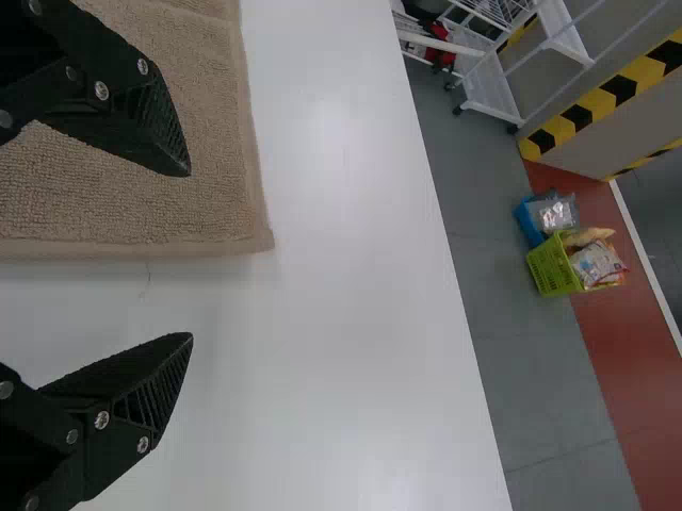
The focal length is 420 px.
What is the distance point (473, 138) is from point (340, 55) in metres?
1.744

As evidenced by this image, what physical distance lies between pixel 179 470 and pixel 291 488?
2.23 inches

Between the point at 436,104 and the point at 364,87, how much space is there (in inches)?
66.25

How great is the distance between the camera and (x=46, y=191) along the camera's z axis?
207 mm

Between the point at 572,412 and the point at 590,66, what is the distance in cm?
143.8

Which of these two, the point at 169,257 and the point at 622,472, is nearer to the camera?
the point at 169,257

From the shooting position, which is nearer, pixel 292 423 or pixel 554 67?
pixel 292 423

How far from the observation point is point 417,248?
0.324m

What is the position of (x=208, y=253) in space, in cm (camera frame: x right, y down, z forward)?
(-7.8, 0.1, 23.9)

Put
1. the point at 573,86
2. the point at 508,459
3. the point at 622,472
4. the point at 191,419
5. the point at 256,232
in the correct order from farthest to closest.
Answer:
the point at 573,86
the point at 622,472
the point at 508,459
the point at 256,232
the point at 191,419

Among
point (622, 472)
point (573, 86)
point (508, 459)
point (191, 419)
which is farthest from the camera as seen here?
point (573, 86)

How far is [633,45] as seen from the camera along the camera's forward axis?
1.674 metres

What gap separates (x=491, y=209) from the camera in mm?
1825

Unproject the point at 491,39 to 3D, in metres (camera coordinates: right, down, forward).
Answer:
(0.761, -1.116, 2.172)

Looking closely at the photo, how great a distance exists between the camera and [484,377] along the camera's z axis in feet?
4.652

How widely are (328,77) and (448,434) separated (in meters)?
0.290

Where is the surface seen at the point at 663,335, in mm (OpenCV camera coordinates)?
(1667, 437, 2182)

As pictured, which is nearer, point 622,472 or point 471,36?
point 622,472

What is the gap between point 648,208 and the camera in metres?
2.752

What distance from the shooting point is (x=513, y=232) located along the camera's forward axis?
6.026ft

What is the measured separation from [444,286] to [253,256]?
0.495ft

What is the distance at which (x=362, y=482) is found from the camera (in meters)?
0.231

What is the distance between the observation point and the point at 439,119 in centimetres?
188.3
